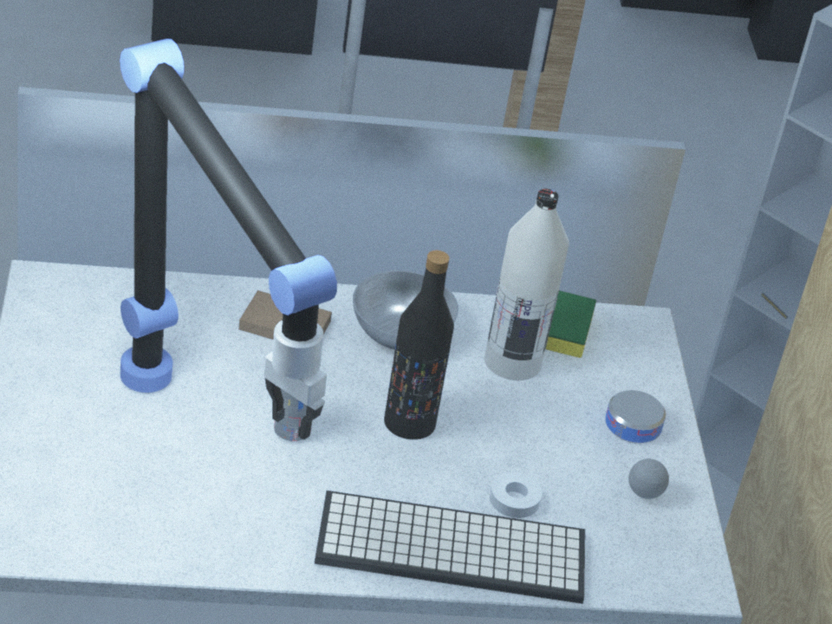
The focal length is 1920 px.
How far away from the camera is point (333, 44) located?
206.52 inches

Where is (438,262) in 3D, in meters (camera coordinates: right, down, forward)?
(0.031, -0.067, 2.564)

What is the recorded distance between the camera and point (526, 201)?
3.119 meters

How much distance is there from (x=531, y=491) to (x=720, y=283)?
2.077 meters

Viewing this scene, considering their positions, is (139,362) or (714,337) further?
(714,337)

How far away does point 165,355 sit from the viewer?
9.023 ft

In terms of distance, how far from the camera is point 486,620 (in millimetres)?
3683

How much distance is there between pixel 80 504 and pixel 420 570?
0.461 metres

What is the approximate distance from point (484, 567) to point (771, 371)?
5.417ft

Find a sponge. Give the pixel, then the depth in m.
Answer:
(570,324), 2.931 m

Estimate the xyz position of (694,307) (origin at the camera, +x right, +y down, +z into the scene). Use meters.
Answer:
(0.660, -0.011, 4.539)

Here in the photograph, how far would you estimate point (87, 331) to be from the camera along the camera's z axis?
9.261 feet

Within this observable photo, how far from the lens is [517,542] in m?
2.576

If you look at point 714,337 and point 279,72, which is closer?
point 714,337

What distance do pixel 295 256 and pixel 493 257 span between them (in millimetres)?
941

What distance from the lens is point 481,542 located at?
101.27 inches

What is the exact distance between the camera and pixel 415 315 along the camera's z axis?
2613 millimetres

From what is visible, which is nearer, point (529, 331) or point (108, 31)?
point (529, 331)
